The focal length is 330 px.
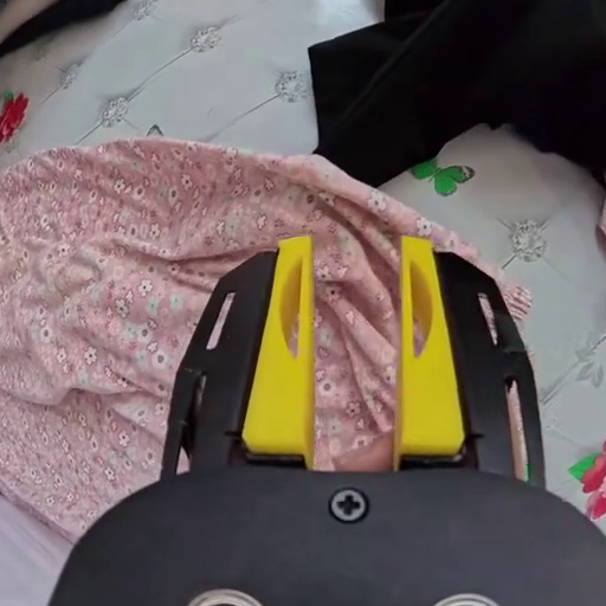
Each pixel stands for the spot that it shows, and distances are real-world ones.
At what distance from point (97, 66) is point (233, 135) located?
1.077ft

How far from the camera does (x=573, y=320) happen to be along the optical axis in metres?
0.317

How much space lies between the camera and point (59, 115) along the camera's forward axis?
0.424 m

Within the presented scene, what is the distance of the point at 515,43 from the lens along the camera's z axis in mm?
214

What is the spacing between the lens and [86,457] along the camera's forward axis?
16.63 inches

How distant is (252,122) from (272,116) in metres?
0.027

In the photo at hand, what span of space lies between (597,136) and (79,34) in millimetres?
871

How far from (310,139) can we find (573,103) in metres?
0.320

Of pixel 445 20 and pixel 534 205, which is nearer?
pixel 445 20

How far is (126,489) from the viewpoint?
41.3cm

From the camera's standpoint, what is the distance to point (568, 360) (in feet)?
1.053

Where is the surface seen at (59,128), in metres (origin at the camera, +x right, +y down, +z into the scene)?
(-0.424, -0.271, 0.423)

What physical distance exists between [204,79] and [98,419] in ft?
1.606

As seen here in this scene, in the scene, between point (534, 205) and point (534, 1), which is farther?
point (534, 205)

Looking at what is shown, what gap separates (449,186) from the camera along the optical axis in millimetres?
335

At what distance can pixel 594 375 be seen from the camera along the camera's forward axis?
1.033 ft

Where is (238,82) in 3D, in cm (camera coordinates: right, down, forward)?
(-9.2, -28.6, 36.9)

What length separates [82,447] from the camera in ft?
1.385

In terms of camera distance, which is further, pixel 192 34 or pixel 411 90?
pixel 192 34

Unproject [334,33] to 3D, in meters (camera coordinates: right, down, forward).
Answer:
(0.035, -0.357, 0.344)

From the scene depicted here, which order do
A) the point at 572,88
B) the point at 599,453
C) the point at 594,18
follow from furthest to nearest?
the point at 599,453 > the point at 572,88 > the point at 594,18

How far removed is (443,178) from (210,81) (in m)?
0.336

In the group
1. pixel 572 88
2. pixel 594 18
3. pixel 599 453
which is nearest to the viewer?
pixel 594 18
